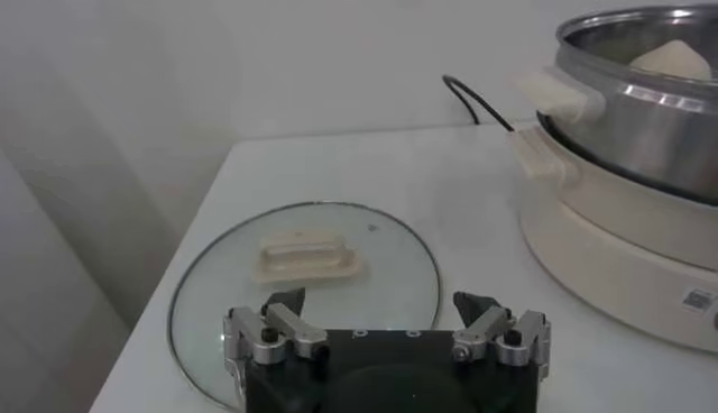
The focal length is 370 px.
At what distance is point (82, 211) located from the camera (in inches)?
29.21

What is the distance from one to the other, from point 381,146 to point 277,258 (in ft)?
1.102

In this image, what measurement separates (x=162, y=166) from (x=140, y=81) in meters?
0.159

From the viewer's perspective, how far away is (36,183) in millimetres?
698

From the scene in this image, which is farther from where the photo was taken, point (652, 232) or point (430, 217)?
point (430, 217)

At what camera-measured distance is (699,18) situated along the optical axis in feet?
1.255

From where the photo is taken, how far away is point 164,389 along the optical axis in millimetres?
319

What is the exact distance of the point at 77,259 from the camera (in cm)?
64.4

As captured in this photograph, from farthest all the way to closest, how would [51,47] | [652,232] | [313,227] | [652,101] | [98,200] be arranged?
[98,200] → [51,47] → [313,227] → [652,232] → [652,101]

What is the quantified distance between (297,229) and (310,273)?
0.105 meters

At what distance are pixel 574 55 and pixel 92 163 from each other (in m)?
0.780

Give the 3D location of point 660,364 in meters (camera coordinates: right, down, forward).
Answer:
(0.257, 0.134, 0.314)

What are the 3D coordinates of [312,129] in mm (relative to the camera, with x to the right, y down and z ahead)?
(-89, -145, 681)

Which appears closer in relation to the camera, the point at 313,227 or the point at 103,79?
the point at 313,227

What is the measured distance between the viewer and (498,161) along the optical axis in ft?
1.934

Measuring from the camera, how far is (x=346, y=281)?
1.311 ft

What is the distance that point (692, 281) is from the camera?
0.285 metres

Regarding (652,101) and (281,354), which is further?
(652,101)

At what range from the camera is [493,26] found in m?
0.598

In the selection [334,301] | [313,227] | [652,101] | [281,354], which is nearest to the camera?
[281,354]

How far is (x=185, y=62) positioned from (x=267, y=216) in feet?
1.030

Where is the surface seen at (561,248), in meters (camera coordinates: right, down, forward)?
(0.201, 0.040, 0.367)

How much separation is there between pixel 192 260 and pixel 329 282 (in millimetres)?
172
